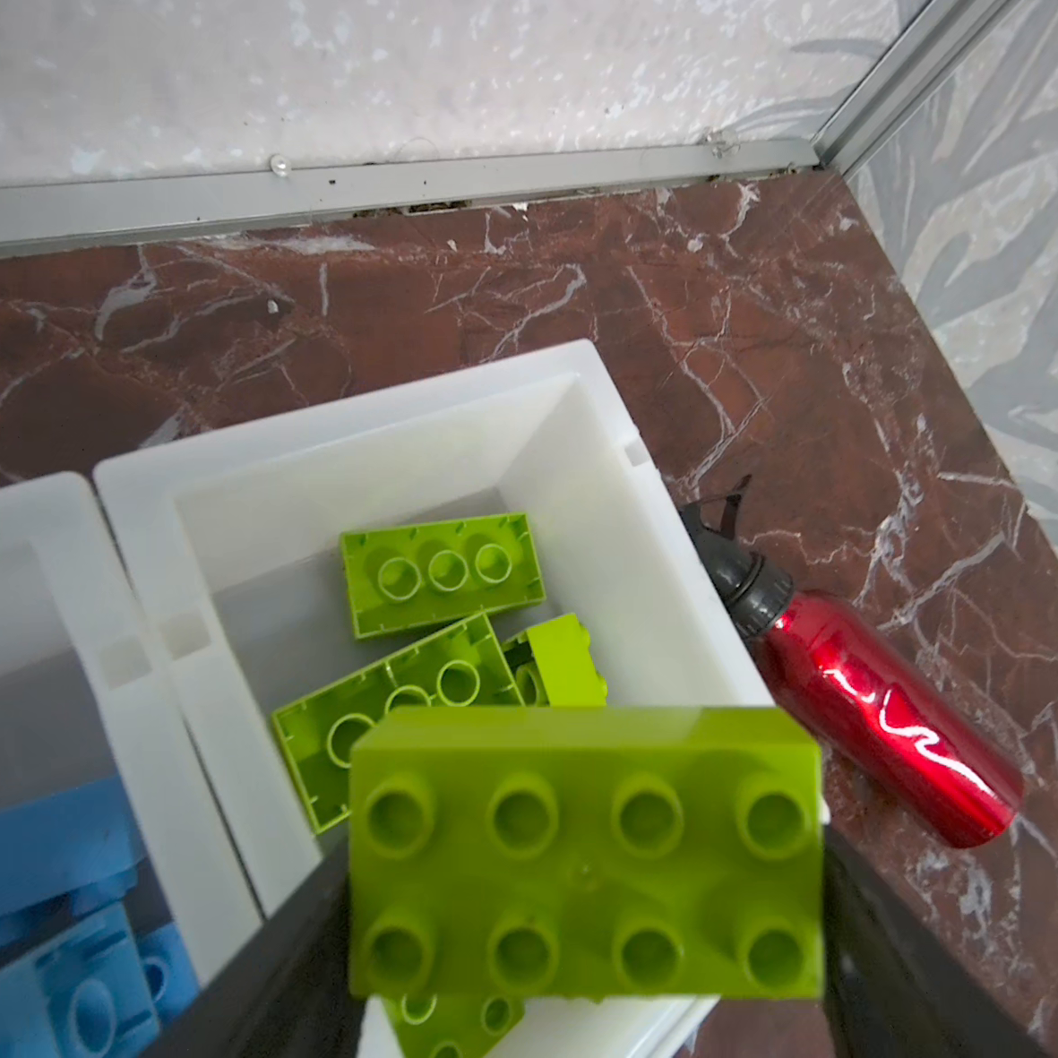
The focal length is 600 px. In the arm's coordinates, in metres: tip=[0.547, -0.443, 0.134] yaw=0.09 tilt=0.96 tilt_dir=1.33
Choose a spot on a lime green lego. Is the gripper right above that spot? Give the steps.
Lime green lego: at (588, 848)
Going straight down, the gripper lands at: (587, 867)
Error right in the image ≈ -0.008 m
Error up in the image ≈ 0.003 m
Image right, in the arm's axes = (cos(yaw), sin(yaw)) = (cos(0.09), sin(0.09)) = (0.996, 0.090)
Image up, in the arm's axes = (-sin(yaw), cos(yaw)) = (-0.090, 0.996)
Move = error right × image right + error up × image up = -0.008 × (0.996, 0.090) + 0.003 × (-0.090, 0.996) = (-0.008, 0.002) m
Target = tip + move = (0.547, -0.443) + (-0.008, 0.002) = (0.539, -0.441) m
Distance to move = √((-0.008)² + 0.002²) = 0.008 m
Lined up (within 0.02 m)? 0.008 < 0.02, so yes
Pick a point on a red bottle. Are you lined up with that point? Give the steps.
Red bottle: at (890, 718)
Going straight down, the gripper lands at: (587, 867)
Error right in the image ≈ 0.163 m
Error up in the image ≈ 0.036 m
Image right, in the arm's axes = (cos(yaw), sin(yaw)) = (cos(0.09), sin(0.09)) = (0.996, 0.090)
Image up, in the arm's axes = (-sin(yaw), cos(yaw)) = (-0.090, 0.996)
Move = error right × image right + error up × image up = 0.163 × (0.996, 0.090) + 0.036 × (-0.090, 0.996) = (0.159, 0.051) m
Target = tip + move = (0.547, -0.443) + (0.159, 0.051) = (0.706, -0.392) m
Distance to move = √(0.159² + 0.051²) = 0.167 m
Lined up (within 0.02 m)? 0.167 ≥ 0.02, so no
